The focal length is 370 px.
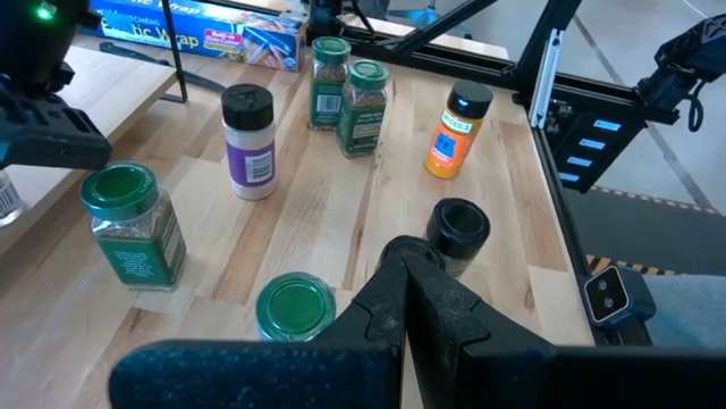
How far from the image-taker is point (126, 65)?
441 mm

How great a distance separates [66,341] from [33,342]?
2.1 cm

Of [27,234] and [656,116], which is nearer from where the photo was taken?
[27,234]

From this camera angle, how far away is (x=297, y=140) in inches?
18.46

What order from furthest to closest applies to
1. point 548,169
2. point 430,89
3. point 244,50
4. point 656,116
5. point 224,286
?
point 656,116
point 430,89
point 244,50
point 548,169
point 224,286

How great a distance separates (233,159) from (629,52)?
12.753ft

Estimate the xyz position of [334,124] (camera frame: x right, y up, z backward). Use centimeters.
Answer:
(-4.1, 10.9, -48.0)

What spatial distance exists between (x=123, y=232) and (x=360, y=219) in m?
0.218

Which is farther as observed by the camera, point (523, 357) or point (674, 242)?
point (674, 242)

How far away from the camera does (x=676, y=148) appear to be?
269.8 centimetres

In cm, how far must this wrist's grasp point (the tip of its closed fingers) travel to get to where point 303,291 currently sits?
11.6

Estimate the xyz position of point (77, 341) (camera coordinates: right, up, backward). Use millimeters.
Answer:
(-216, -100, -272)

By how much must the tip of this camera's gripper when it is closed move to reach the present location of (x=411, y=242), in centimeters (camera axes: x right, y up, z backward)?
(2.1, -0.4, -14.0)

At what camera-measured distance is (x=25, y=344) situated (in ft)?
0.872

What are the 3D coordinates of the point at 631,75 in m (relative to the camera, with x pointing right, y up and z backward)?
(2.081, 1.034, -2.842)

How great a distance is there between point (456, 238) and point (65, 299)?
311 mm

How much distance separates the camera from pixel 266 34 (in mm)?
540

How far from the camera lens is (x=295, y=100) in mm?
526

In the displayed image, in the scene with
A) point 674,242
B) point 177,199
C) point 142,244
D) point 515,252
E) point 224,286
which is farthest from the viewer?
point 674,242

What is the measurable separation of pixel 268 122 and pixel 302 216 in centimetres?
10.4

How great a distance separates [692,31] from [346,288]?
74.4 centimetres

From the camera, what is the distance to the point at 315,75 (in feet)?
1.424

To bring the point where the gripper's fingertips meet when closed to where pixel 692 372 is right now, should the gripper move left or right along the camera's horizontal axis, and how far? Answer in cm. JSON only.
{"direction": "right", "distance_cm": 2.0}

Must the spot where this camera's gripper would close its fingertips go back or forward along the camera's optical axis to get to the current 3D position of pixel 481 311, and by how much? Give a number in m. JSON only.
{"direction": "back", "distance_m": 0.041}

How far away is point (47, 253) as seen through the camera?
0.313 meters

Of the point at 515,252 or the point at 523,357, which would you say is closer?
the point at 523,357

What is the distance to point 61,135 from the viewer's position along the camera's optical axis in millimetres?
195
